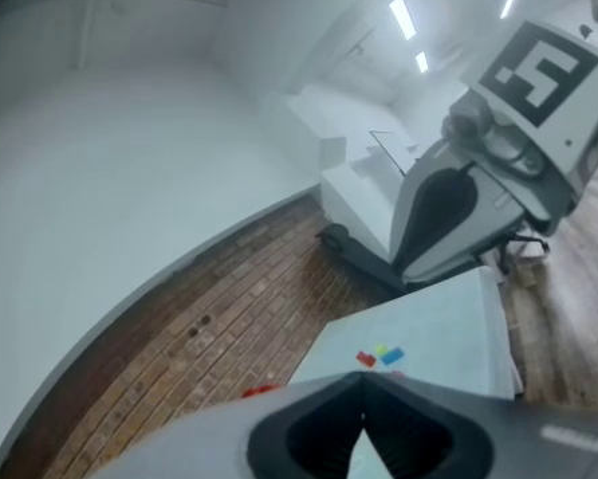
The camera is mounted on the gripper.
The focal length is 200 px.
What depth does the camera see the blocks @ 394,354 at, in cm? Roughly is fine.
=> 43 centimetres.
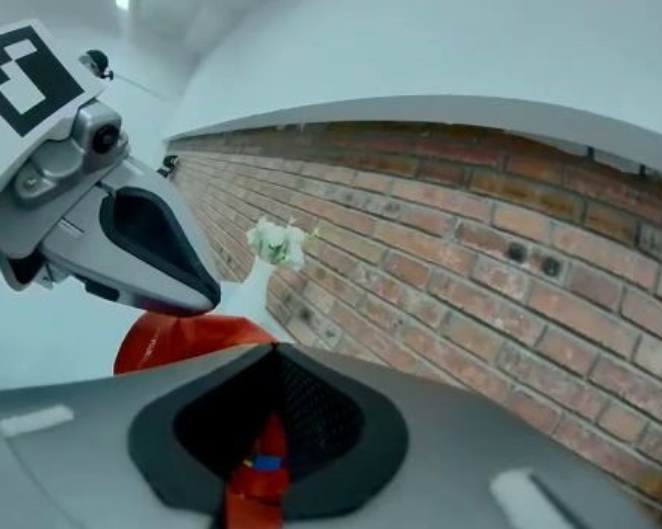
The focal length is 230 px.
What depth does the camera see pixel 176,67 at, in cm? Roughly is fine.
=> 215 centimetres.
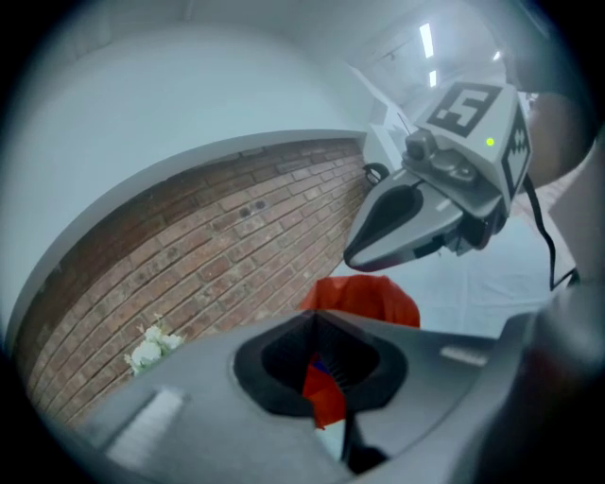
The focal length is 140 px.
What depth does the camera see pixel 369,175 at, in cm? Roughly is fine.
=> 91 centimetres.
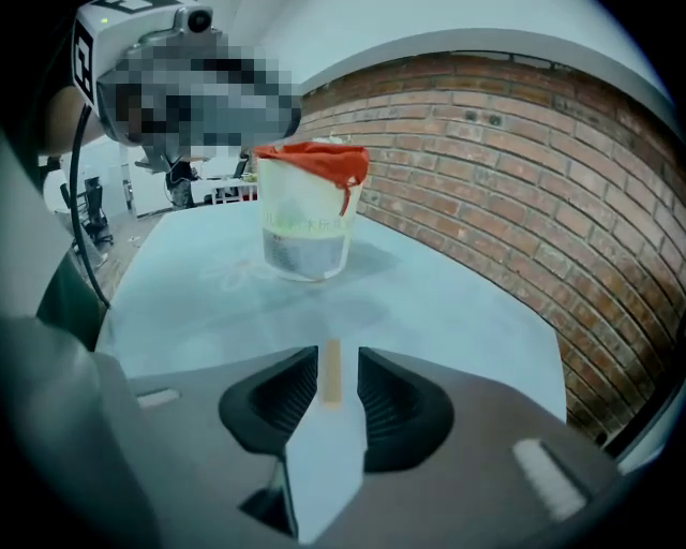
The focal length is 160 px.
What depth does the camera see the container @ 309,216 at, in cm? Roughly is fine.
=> 21 centimetres.
